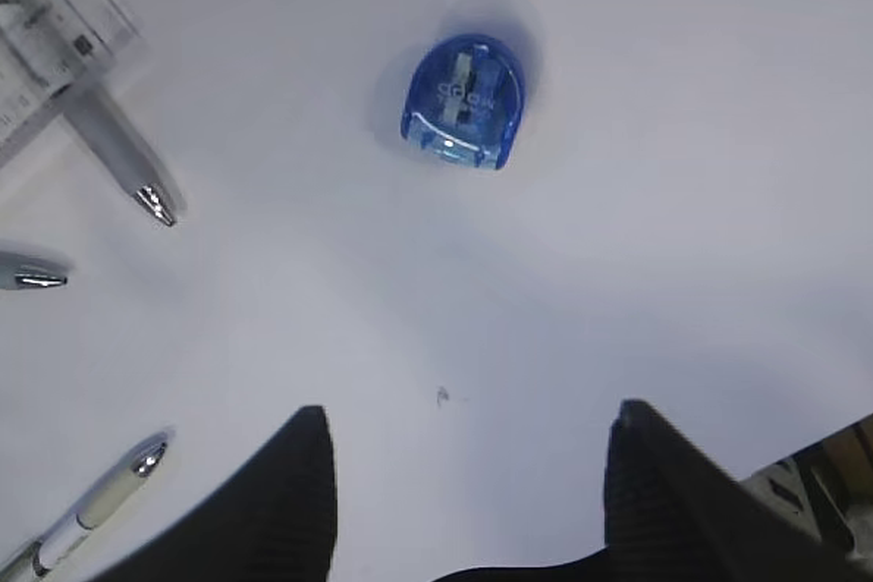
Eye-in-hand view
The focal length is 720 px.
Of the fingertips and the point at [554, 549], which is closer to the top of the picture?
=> The fingertips are closer to the top edge than the point at [554, 549].
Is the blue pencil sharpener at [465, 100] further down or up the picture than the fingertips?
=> In the picture, the blue pencil sharpener at [465, 100] appears further up.
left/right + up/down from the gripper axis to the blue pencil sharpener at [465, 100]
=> Go 0.3 centimeters right and 3.0 centimeters up.
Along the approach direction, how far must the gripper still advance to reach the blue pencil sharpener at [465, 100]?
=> Around 12.4 centimeters to go.
